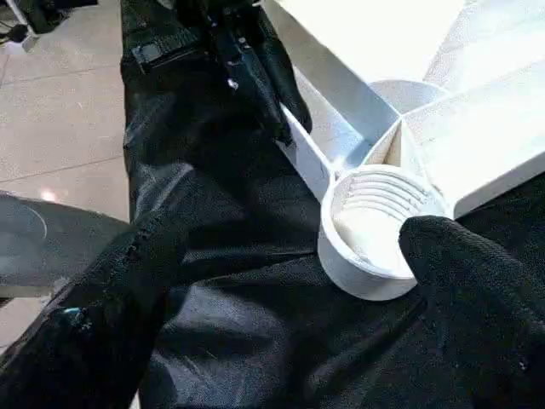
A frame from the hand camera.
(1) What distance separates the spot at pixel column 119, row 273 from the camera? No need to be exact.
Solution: 7 centimetres
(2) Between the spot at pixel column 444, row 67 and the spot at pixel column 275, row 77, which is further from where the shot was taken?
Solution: the spot at pixel column 444, row 67
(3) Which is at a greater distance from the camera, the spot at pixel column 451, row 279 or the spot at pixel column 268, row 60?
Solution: the spot at pixel column 268, row 60
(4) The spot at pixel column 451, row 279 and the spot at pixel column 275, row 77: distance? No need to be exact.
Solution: 16 centimetres
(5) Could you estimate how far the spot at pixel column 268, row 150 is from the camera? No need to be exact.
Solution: 21 centimetres
